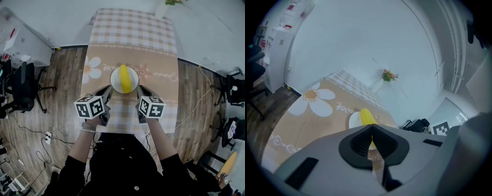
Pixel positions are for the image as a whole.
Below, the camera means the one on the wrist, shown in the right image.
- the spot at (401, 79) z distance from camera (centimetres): 80.0
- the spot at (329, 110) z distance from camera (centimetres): 15.8
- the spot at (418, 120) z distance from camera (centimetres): 166.7
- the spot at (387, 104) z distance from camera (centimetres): 102.0
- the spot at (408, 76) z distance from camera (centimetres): 79.4
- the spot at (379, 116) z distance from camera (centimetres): 36.5
